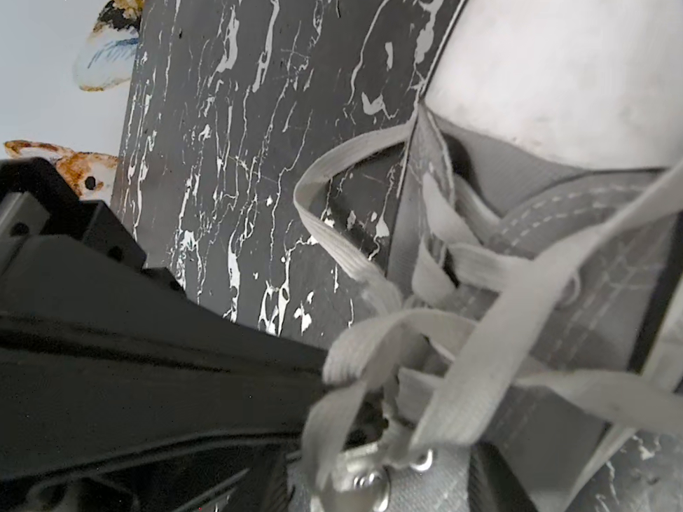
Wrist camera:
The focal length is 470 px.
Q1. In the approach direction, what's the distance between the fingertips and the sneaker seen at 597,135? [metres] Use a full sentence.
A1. The axial distance from the jaws to the sneaker seen at 597,135 is 0.024m.

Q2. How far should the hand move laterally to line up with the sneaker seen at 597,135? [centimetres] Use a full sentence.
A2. The side-to-side move that centers the gripper on the sneaker seen at 597,135 is 3.6cm right.

